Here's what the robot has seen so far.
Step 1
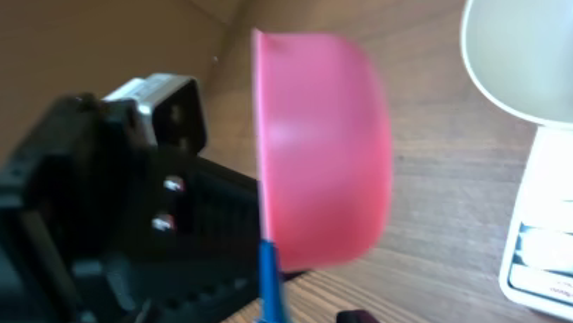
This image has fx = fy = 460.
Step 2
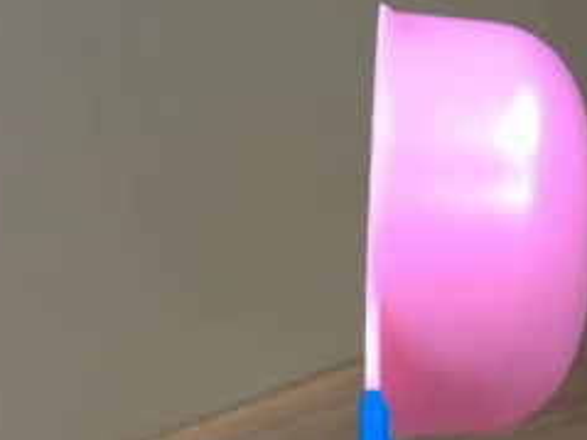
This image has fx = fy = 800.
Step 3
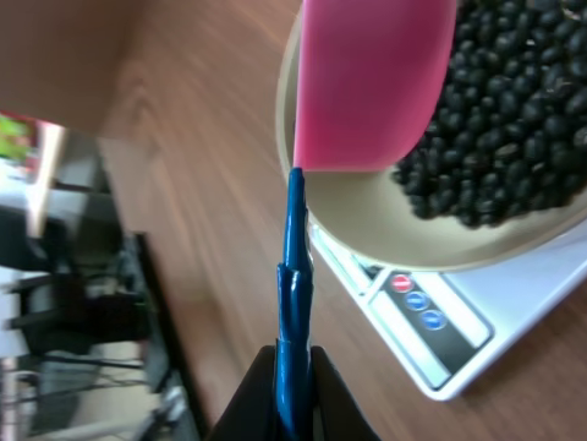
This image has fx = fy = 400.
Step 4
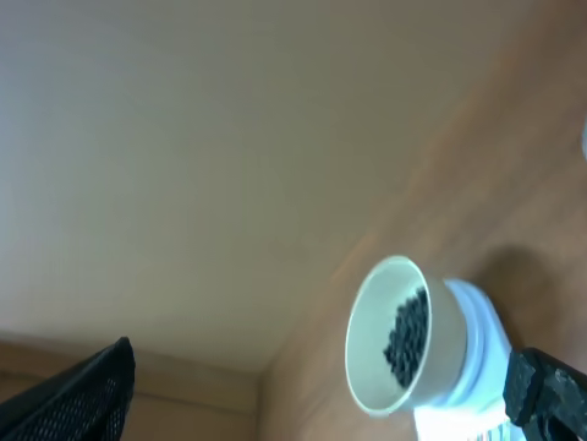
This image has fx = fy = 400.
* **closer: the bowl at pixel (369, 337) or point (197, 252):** The bowl at pixel (369, 337)
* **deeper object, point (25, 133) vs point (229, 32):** Point (25, 133)
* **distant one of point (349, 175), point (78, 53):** Point (349, 175)
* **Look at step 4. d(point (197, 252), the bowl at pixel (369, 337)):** 43.9 centimetres
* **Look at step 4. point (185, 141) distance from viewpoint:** 64.6 centimetres
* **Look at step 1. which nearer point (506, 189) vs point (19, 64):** Point (506, 189)
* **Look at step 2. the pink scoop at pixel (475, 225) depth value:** 10.3 centimetres
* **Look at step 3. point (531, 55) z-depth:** 17.0 centimetres
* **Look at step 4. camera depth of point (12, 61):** 56.0 centimetres
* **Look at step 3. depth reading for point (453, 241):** 17.6 centimetres
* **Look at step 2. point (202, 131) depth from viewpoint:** 49.9 centimetres
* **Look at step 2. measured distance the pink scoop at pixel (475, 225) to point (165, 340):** 50.0 centimetres
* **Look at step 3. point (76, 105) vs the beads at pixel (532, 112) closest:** The beads at pixel (532, 112)
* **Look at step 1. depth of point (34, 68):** 74.6 centimetres
